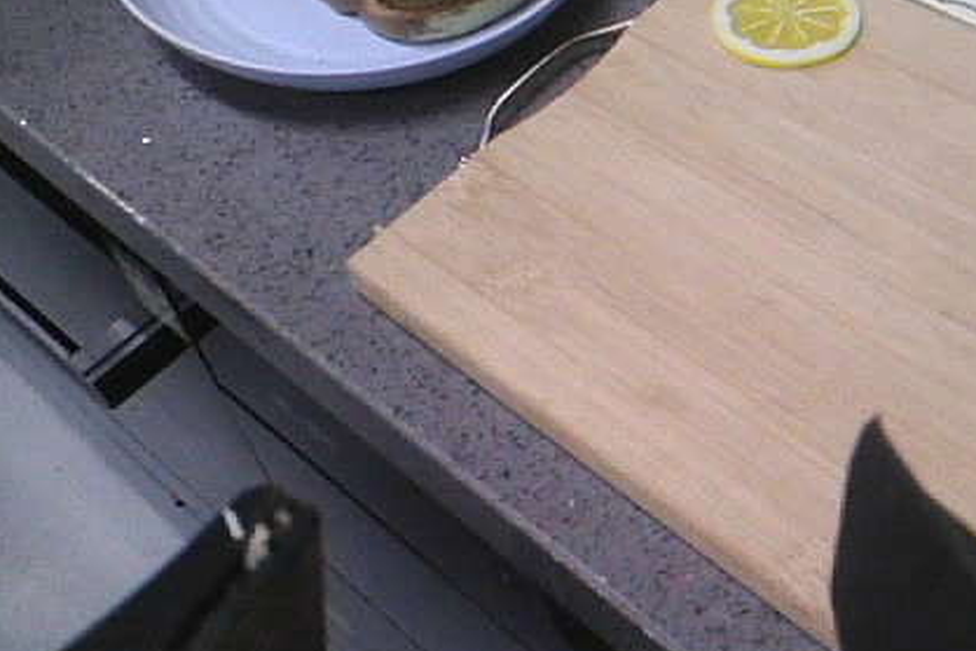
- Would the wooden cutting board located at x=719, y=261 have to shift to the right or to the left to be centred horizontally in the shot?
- Left
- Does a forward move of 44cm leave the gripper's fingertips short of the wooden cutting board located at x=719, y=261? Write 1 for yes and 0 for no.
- 0
